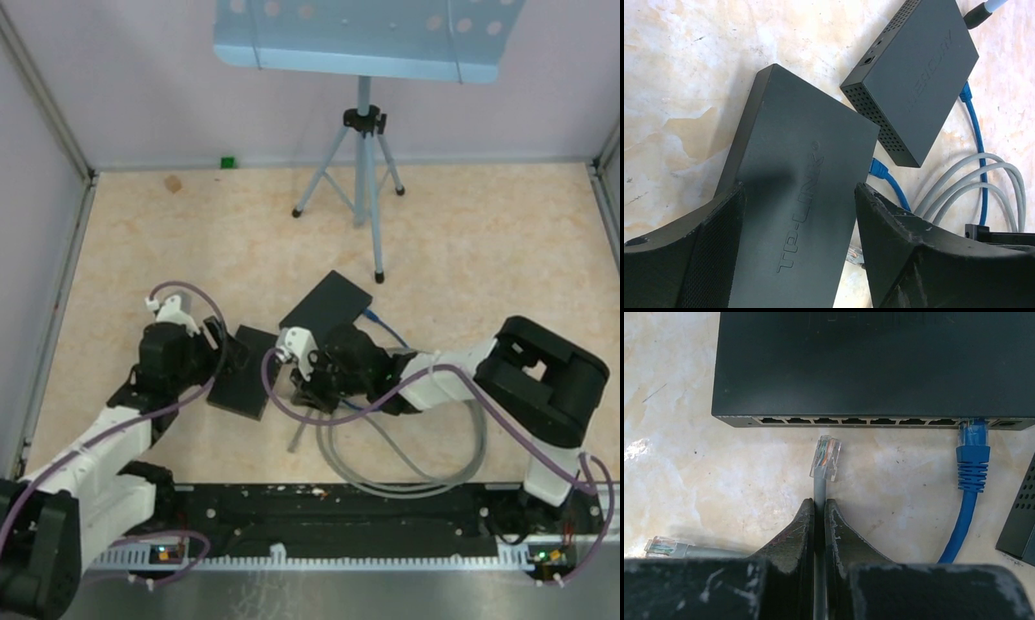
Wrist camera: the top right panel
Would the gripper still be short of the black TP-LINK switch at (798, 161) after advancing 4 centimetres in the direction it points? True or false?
False
